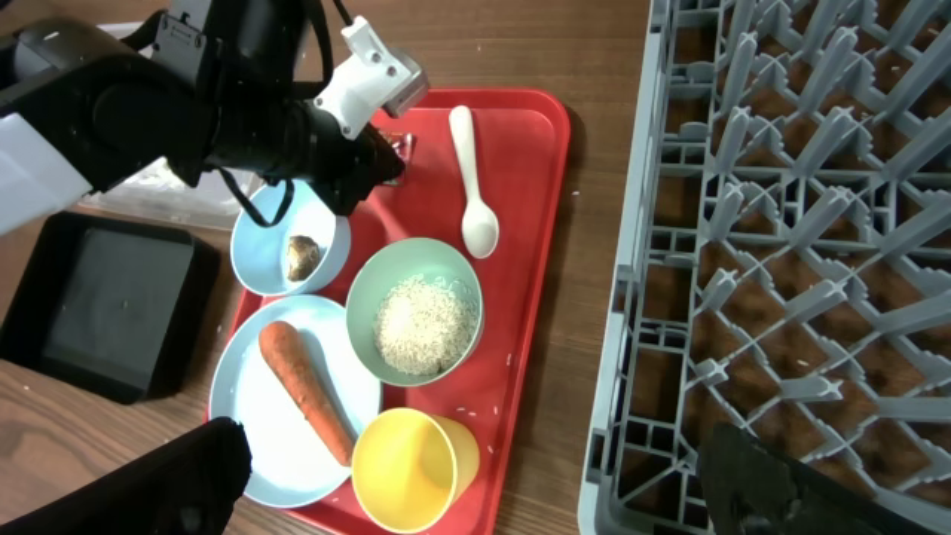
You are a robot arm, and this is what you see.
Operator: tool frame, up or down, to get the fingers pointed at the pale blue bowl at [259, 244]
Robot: Down
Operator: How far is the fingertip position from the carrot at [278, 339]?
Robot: About 37.4 centimetres
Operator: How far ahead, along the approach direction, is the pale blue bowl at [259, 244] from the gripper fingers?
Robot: About 35.3 centimetres
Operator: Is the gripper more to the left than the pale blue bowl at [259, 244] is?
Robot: No
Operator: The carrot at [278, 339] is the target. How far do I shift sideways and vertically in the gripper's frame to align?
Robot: Left 17.2 centimetres / down 16.5 centimetres
